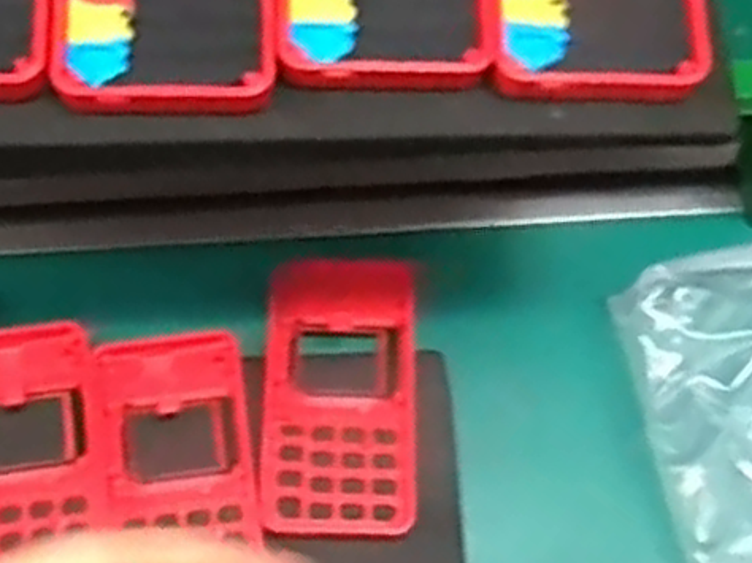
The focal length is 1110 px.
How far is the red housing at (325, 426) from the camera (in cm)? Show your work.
Opposite edges: (339, 261), (337, 537)
Physical span ≈ 11.7 cm
Span in pixels = √((339 − 337)² + (537 − 261)²) = 276 px
Distance = focal length × physical span ÷ span in pixels = 1110 × 11.7 ÷ 276 = 47.1 cm
